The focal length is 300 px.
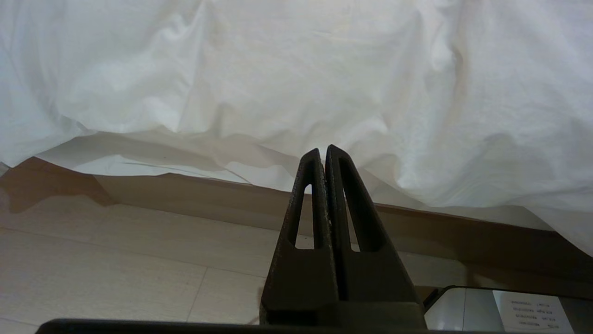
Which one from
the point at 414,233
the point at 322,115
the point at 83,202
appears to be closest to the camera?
the point at 322,115

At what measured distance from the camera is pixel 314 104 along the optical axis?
34.3 cm

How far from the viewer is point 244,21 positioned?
1.057ft

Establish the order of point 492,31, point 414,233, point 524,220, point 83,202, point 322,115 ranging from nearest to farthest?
point 492,31 < point 322,115 < point 524,220 < point 414,233 < point 83,202

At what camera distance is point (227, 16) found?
0.324 m

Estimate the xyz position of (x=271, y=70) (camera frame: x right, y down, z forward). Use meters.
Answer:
(-0.029, -0.112, 0.337)

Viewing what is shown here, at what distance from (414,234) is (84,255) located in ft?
2.652

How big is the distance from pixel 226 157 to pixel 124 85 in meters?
0.185

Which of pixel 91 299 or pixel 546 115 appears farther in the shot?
pixel 91 299

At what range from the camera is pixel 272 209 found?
675mm

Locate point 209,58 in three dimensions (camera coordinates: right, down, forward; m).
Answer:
(-0.099, -0.126, 0.337)

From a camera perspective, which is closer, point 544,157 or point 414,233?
point 544,157

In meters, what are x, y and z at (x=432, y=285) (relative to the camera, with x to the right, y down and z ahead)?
(0.317, 0.266, 0.700)

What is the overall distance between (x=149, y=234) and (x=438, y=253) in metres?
0.724

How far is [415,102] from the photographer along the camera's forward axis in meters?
0.323

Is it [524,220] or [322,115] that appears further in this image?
[524,220]

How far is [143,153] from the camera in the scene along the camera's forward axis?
1.851 ft

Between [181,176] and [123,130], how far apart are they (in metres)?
0.227

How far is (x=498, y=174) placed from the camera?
1.109 ft

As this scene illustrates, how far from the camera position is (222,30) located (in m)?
0.325

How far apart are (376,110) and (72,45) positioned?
35.3 cm

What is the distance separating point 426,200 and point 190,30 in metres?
0.338

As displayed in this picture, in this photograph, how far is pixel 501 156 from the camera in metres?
0.323
